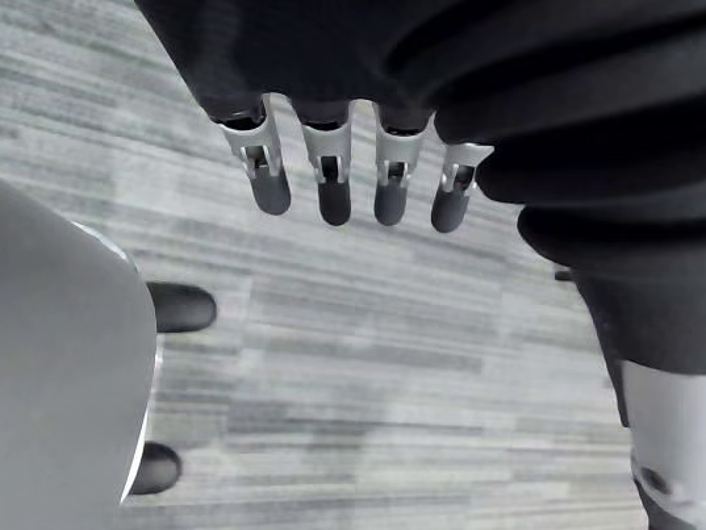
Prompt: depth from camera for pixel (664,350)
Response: 7.1 cm

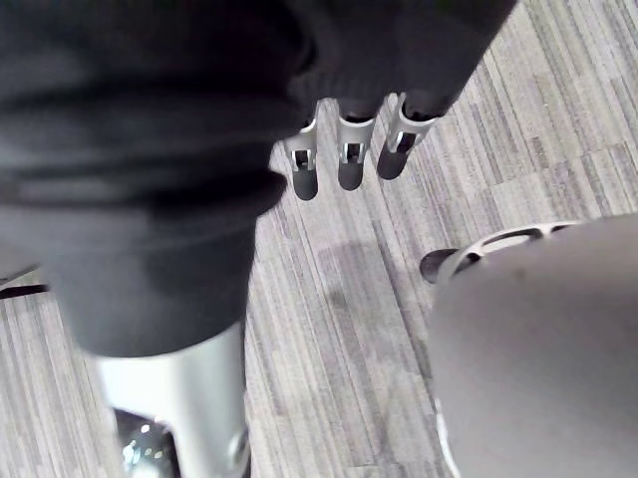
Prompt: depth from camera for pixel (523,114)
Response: 55.1 cm

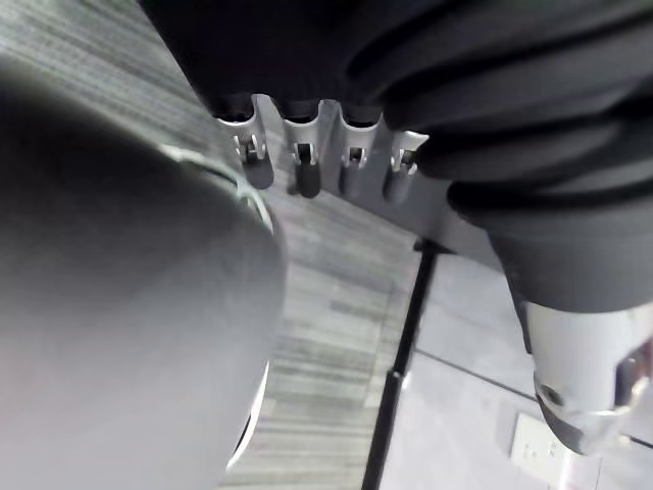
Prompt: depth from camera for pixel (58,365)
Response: 7.7 cm

